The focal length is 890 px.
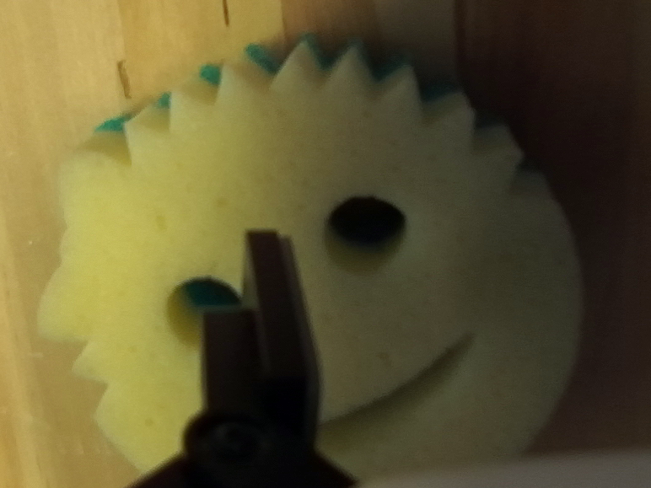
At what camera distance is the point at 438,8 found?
19.1 centimetres

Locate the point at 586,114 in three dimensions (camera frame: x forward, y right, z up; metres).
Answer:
(0.198, 0.053, 0.027)

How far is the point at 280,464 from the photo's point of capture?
0.325 ft

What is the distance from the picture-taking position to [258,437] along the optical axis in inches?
4.05

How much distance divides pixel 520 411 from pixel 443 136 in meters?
0.057

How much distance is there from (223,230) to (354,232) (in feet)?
0.089

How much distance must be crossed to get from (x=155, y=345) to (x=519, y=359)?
0.234 ft

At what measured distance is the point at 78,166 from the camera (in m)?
0.171

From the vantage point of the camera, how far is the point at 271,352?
11.3cm

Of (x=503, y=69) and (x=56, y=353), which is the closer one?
(x=503, y=69)

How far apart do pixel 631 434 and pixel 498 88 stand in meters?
0.089

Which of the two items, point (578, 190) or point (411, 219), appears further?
point (578, 190)

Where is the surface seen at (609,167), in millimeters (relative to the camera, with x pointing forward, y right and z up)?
(202, 58, 16)

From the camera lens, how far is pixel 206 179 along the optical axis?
17.0 cm

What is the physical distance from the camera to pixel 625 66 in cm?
19.5

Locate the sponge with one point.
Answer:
[422, 319]

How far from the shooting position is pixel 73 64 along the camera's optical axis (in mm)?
194
